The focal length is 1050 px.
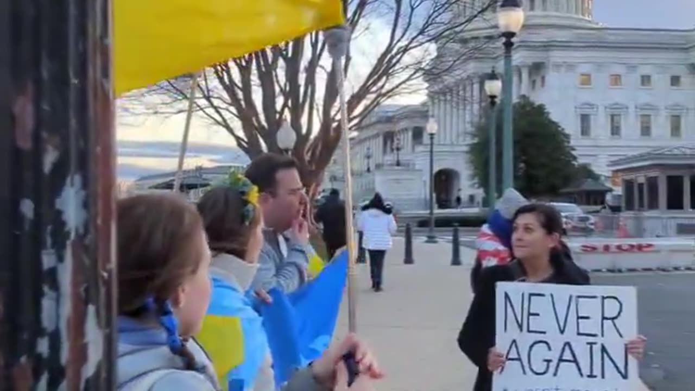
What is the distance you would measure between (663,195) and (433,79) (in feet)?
156

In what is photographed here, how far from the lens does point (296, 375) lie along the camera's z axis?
128 inches

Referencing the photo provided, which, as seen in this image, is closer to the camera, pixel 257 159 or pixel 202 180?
pixel 257 159

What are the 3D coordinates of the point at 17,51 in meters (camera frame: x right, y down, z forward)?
(-0.35, -0.15, 1.12)

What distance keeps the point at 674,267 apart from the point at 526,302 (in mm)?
24640

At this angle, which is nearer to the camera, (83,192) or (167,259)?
(83,192)

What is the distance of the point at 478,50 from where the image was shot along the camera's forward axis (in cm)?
2536

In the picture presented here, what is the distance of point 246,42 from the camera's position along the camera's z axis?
432cm

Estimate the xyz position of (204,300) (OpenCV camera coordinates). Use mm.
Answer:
(-308, 225, 2254)

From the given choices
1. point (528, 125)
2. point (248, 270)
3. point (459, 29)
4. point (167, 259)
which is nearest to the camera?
point (167, 259)

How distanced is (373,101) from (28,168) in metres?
23.7

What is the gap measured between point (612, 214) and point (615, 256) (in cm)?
2342

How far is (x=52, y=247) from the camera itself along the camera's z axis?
1146mm

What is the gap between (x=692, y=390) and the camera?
9930 millimetres

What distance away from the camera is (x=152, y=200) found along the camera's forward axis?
2238mm

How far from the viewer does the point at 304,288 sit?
464cm

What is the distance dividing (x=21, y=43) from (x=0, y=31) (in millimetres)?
26

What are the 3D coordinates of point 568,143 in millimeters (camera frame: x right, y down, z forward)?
(16739, -3964, 79312)

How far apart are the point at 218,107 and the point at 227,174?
21.8 metres

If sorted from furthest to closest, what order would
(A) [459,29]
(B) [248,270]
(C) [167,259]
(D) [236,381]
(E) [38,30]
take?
(A) [459,29]
(B) [248,270]
(D) [236,381]
(C) [167,259]
(E) [38,30]

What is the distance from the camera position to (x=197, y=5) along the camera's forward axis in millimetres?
3963

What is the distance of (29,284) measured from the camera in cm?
114

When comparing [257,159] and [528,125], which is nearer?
[257,159]
